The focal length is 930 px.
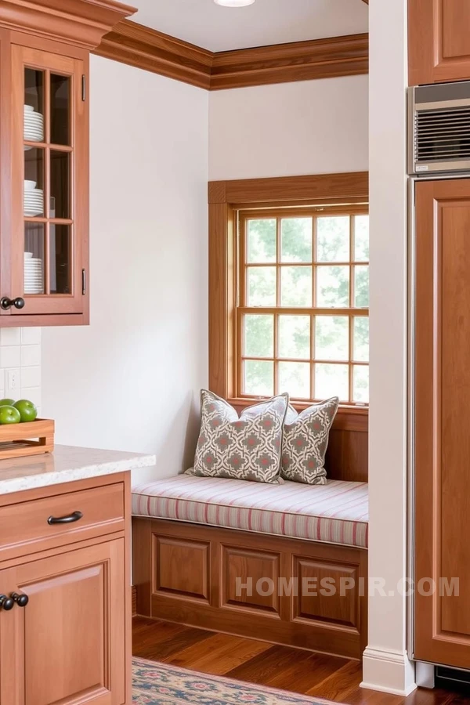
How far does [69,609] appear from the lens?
2916mm

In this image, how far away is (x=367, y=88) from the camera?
15.2 ft

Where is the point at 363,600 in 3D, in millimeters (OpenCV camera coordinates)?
(538, 1034, 3869)

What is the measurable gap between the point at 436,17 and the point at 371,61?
28 cm

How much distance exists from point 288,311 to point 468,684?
2148mm

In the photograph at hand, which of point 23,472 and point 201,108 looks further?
point 201,108

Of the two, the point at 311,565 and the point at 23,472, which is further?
the point at 311,565

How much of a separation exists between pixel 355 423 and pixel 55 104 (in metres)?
2.20

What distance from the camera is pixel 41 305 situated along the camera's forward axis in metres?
3.22

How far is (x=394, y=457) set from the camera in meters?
3.52

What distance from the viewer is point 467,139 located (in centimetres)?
333

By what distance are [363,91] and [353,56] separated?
172mm

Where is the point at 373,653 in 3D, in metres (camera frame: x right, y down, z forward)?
(0.53, 1.16, 3.58)

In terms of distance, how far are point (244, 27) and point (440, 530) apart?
253 centimetres

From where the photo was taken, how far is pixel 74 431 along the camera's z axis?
423 cm

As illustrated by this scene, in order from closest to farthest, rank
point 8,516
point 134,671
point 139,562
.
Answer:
point 8,516 < point 134,671 < point 139,562

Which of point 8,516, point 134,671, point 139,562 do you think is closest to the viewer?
point 8,516

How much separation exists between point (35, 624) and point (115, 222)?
85.9 inches

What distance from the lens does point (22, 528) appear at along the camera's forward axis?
2.74 meters

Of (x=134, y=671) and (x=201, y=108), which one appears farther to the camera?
(x=201, y=108)

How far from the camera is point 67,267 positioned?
3.30 metres

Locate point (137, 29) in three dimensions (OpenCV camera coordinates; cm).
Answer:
(-46, -152, 437)

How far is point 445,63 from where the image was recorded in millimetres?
3377
